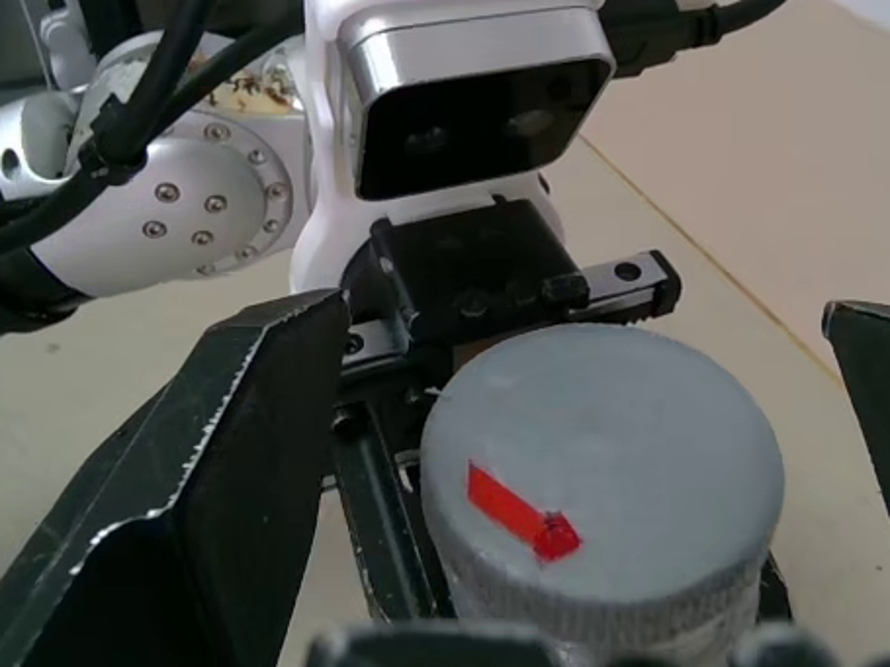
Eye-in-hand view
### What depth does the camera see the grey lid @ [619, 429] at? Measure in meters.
approx. 0.103 m

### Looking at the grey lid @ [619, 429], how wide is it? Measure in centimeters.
approx. 4.5 cm

